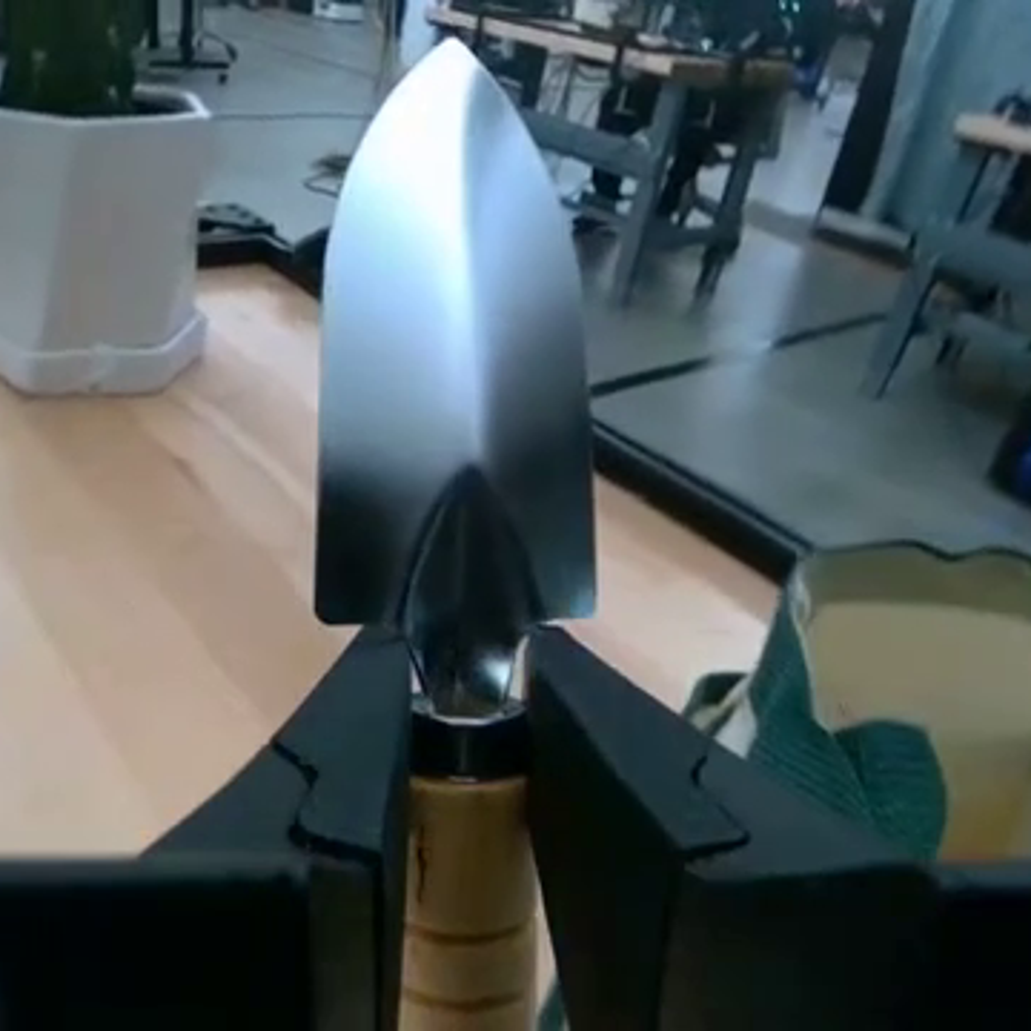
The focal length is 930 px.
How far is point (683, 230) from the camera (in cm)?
357.3
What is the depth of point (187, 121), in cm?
44.7
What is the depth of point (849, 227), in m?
4.309
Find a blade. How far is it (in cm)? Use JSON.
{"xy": [453, 425], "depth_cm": 10.6}
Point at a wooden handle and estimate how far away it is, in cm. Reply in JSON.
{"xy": [473, 903], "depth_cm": 9.4}
